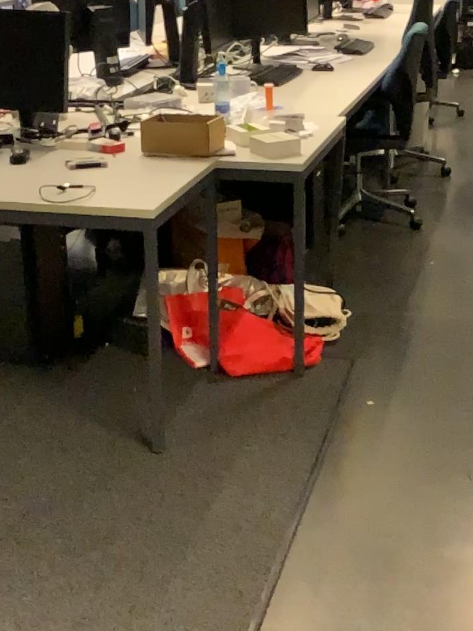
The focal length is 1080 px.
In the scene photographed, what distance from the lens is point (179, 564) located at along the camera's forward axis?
8.68 ft

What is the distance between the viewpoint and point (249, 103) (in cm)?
409

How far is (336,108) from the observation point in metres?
4.26

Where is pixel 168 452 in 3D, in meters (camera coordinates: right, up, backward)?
(-0.19, -0.39, -3.16)

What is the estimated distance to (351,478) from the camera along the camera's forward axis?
3.00m

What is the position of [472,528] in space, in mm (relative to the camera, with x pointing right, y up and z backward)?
(591, -531, -2734)

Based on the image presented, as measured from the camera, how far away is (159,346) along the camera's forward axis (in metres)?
3.87

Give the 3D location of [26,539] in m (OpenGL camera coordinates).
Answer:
(-0.51, -0.55, -2.76)

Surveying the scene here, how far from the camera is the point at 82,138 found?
3.68 m

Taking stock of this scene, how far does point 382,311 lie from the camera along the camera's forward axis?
417cm

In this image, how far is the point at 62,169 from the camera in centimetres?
328

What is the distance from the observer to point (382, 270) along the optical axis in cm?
460
